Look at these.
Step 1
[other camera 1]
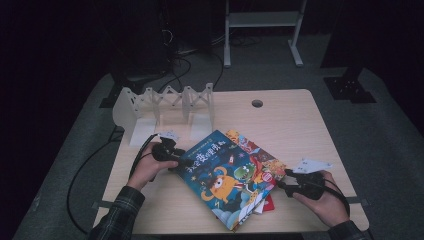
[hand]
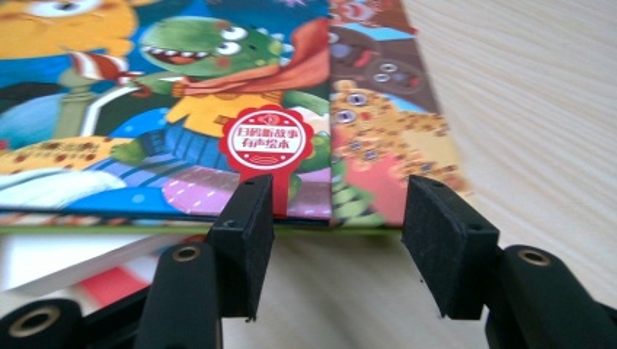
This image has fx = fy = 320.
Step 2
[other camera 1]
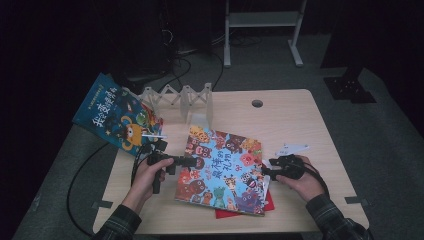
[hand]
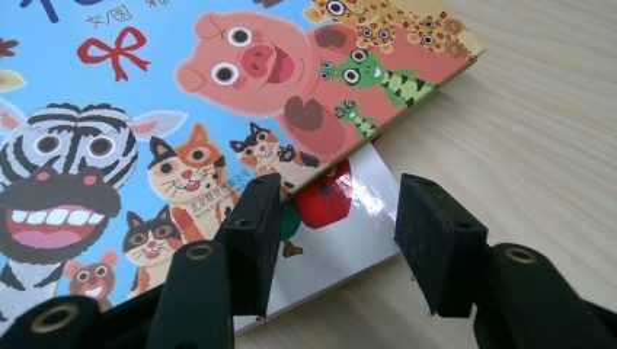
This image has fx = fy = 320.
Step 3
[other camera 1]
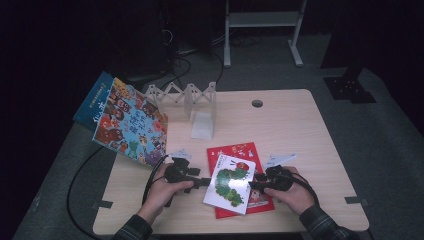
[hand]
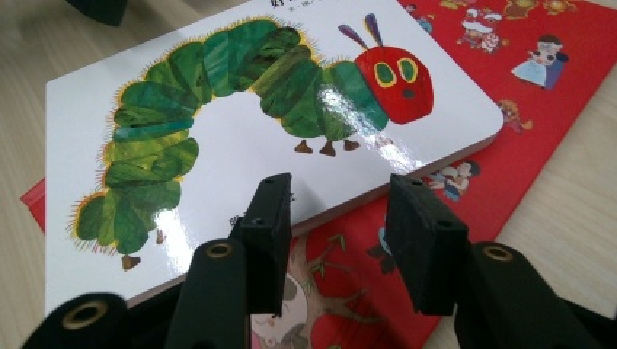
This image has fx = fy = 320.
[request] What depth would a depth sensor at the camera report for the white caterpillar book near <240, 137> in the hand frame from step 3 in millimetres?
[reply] 117 millimetres.
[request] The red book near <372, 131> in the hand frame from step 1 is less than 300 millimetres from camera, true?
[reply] Yes.
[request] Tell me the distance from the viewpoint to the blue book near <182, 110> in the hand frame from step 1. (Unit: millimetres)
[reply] 130 millimetres.
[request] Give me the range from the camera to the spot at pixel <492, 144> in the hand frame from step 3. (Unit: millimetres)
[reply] 124 millimetres.
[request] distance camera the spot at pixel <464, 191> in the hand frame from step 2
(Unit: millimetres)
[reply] 138 millimetres.
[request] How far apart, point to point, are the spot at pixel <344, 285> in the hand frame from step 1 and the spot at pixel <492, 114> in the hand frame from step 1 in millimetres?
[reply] 146 millimetres.
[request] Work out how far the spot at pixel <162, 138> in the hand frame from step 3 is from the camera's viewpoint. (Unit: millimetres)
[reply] 123 millimetres.
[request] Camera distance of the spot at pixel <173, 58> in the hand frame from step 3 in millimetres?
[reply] 154 millimetres.
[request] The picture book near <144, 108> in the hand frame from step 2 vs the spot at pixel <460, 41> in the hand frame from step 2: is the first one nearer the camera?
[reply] Yes.
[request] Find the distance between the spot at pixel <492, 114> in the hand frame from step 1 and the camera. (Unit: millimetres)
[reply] 200 millimetres.
